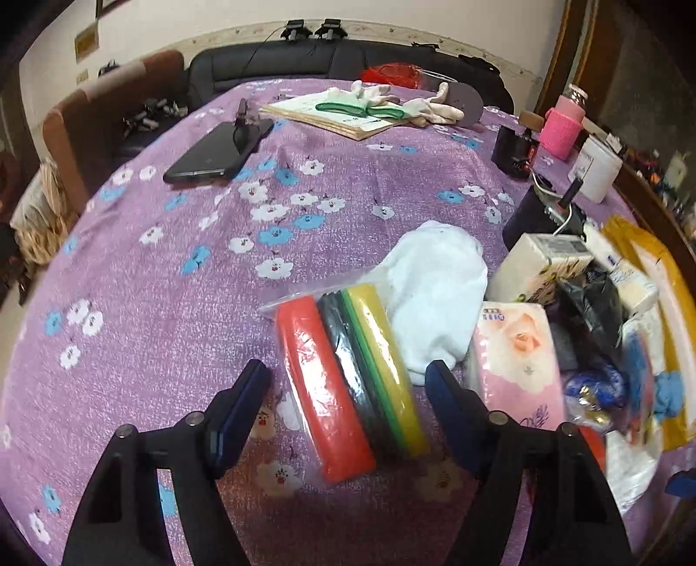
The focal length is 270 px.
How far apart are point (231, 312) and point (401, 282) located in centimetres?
9.4

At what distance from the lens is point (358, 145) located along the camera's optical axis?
0.264 metres

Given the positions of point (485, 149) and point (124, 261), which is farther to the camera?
point (485, 149)

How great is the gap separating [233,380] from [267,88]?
558 millimetres

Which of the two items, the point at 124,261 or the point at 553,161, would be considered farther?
the point at 553,161

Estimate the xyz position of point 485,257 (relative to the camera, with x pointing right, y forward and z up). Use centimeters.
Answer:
(10.6, 18.3, 2.7)

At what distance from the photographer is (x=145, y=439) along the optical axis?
6.3cm

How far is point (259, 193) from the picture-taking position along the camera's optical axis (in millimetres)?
197

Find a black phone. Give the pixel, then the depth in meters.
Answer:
[218, 153], 0.220 meters

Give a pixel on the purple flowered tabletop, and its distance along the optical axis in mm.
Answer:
(174,305), 134 mm

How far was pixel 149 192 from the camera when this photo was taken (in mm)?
190

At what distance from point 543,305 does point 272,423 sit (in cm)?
18.0

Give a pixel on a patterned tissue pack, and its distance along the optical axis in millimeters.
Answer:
(544, 266), 109 millimeters

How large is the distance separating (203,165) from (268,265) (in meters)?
0.142

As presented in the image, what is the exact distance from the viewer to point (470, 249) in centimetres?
14.3

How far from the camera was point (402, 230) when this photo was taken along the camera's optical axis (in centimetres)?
18.8

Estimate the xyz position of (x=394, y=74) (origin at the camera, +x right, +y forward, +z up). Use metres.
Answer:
(0.216, 0.884, 0.972)

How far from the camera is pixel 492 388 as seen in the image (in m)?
0.103

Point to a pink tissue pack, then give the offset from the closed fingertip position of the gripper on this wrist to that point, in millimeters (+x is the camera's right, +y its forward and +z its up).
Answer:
[518,357], offset (85, -22, 3)

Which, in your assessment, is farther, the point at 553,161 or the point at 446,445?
the point at 553,161

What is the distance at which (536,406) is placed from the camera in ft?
0.313

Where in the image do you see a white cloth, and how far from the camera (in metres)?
[440,292], 0.134 metres
